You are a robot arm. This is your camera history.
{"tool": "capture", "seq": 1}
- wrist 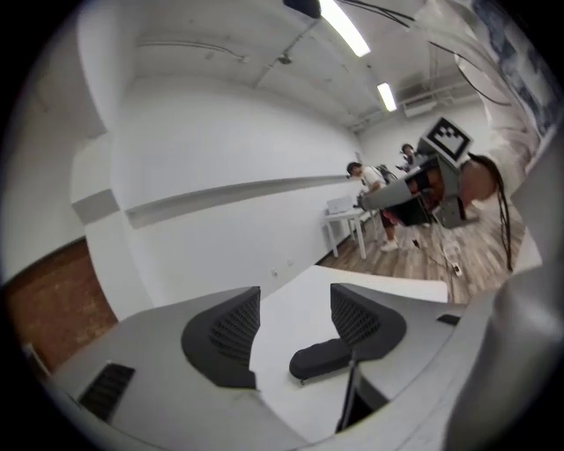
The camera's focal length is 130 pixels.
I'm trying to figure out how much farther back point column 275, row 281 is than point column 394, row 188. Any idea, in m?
about 1.40 meters

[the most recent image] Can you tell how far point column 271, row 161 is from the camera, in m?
about 1.48 meters

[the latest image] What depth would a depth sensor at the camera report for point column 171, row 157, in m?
about 0.77 meters

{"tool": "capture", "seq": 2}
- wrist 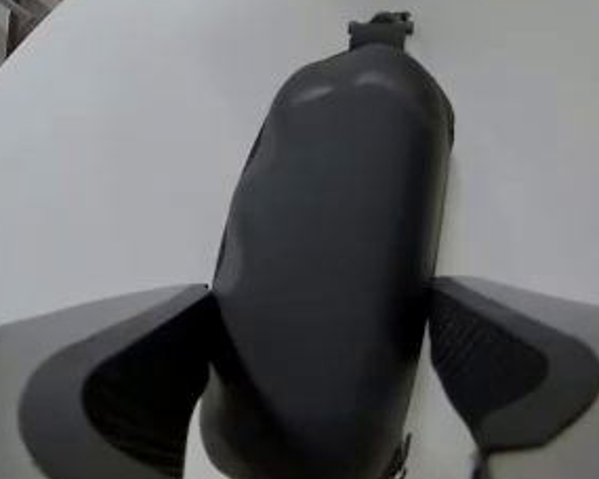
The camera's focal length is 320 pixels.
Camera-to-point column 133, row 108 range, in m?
about 0.25 meters

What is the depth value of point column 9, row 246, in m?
about 0.29 meters

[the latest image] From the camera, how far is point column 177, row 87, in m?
about 0.24 meters

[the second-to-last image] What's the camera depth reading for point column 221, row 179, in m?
about 1.08 meters

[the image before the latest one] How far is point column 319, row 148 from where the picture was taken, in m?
about 2.23 meters

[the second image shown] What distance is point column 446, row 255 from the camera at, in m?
about 0.21 meters

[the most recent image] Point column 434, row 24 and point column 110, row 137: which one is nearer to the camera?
point column 434, row 24

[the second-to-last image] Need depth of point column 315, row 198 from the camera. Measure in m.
about 2.19 meters

